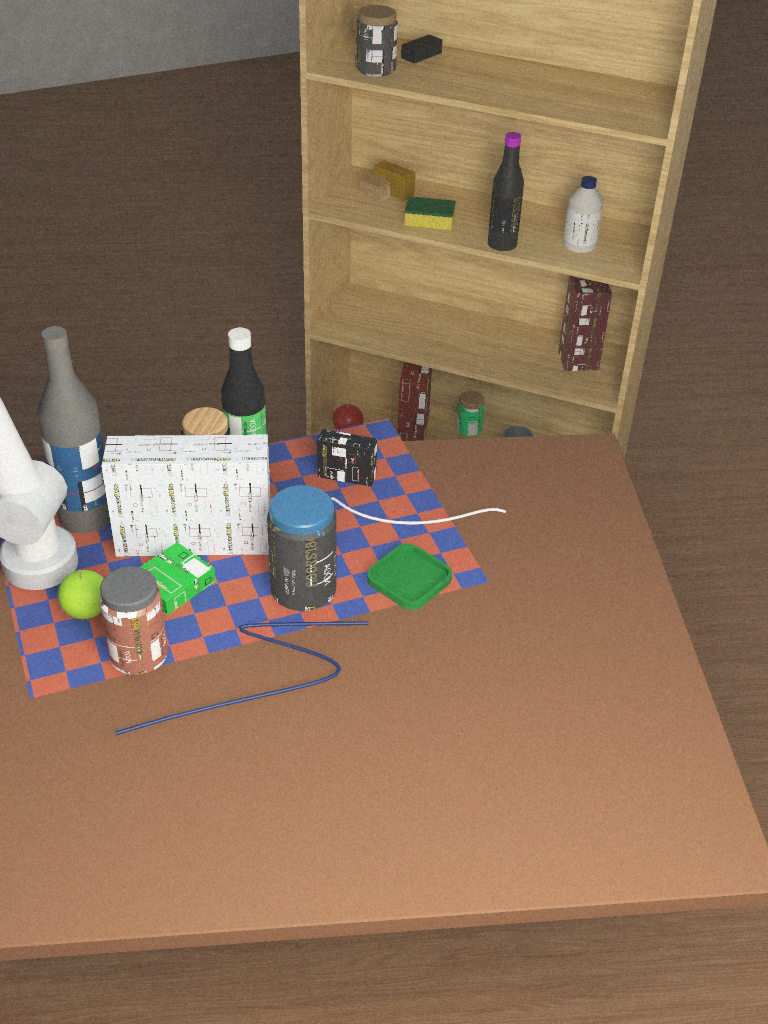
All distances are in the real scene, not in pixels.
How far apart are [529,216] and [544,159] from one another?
0.388 ft

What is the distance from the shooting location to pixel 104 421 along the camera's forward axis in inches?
119.76

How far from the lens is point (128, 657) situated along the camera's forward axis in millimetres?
1499

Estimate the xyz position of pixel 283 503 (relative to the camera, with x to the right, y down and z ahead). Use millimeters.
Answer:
(-124, -10, 1544)

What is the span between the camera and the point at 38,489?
1561mm

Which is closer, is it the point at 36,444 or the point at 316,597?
the point at 316,597

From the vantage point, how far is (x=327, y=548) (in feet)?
5.096

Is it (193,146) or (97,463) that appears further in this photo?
(193,146)

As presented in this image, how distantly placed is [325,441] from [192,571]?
28.1cm

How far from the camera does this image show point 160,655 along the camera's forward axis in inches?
59.92

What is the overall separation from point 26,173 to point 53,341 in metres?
2.701

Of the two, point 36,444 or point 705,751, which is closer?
point 705,751

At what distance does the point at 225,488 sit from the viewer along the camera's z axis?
1.609 meters

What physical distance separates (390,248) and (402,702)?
1.589m

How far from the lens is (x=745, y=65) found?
188.67 inches

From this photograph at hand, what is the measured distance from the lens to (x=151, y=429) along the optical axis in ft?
9.921

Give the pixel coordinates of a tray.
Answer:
(409, 576)

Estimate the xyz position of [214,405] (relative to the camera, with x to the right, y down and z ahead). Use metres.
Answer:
(-0.420, -0.264, 3.102)
